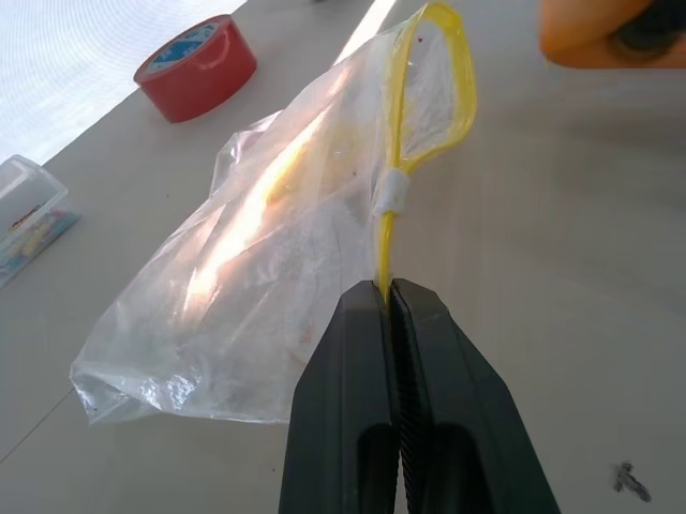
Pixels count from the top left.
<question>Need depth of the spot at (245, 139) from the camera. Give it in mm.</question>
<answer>281 mm</answer>
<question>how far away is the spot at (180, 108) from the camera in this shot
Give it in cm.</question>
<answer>39.7 cm</answer>
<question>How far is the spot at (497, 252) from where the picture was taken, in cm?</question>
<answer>15.6 cm</answer>
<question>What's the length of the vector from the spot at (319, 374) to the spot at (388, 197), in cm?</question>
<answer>4.9 cm</answer>
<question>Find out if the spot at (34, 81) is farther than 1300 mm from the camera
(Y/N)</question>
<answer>N</answer>
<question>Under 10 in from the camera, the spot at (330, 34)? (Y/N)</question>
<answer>N</answer>
